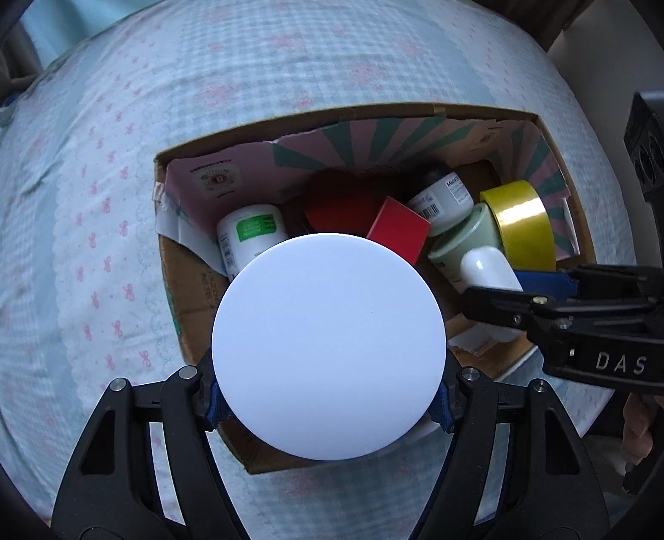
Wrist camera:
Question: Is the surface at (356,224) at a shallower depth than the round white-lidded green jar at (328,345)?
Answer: nope

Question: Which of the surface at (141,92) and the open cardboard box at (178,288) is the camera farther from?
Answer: the surface at (141,92)

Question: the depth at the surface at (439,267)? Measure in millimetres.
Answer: 208 mm

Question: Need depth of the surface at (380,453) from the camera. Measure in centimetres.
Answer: 21.5 cm

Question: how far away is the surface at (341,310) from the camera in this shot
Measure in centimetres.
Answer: 8.0 cm

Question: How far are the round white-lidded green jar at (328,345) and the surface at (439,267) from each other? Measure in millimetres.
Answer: 162 mm

